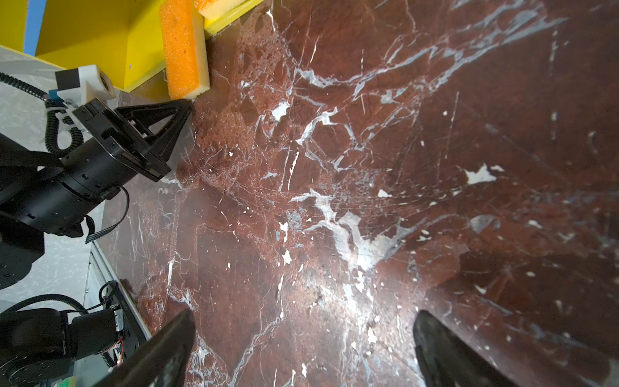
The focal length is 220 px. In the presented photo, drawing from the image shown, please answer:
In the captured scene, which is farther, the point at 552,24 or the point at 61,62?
the point at 61,62

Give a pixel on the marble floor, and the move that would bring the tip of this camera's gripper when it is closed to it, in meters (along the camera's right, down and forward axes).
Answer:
[368,134], offset (0.048, -0.090, 0.057)

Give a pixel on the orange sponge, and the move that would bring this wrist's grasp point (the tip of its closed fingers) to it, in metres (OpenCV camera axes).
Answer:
(184, 50), offset (-0.142, -0.217, 0.173)

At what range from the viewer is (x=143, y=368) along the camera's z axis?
65 millimetres

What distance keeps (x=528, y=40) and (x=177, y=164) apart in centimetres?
36.2

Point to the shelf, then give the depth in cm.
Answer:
(100, 44), 42.6 cm

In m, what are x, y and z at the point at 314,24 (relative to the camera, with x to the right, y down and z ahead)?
(0.012, -0.135, 0.184)

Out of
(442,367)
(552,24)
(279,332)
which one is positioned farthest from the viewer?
(279,332)

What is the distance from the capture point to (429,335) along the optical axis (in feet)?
0.266

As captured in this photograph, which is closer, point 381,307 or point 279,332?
point 381,307

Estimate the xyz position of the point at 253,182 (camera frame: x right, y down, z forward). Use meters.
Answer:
(-0.048, -0.012, 0.220)

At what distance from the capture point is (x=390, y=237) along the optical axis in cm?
13.9

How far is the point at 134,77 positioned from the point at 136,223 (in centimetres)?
26.5

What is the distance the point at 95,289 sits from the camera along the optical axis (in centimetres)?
55.0

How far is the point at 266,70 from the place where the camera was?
0.711 feet

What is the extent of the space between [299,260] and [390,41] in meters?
0.163

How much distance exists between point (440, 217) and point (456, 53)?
88 mm

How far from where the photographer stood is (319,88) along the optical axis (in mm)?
177

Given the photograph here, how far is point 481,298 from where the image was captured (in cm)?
11.1

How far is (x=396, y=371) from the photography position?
0.133 meters
